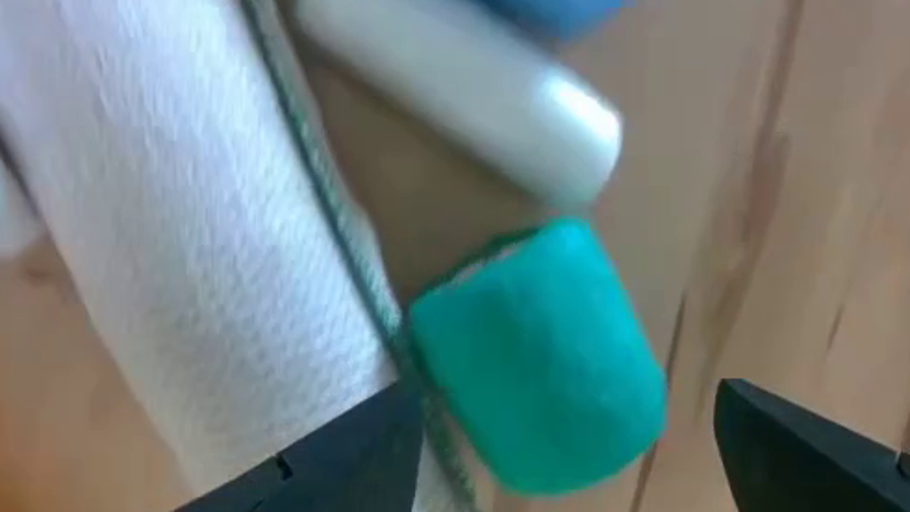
Query: From the camera's view, which way should the teal roll @ column 540, row 357 not be slid if it is meant to get closer to the white cloth roll @ column 180, row 256 sideways: left or right?
Result: right
Query: Swinging the camera to the right, is the white cloth roll @ column 180, row 256 lost from view earlier or later than the middle of the current shot?
Result: earlier
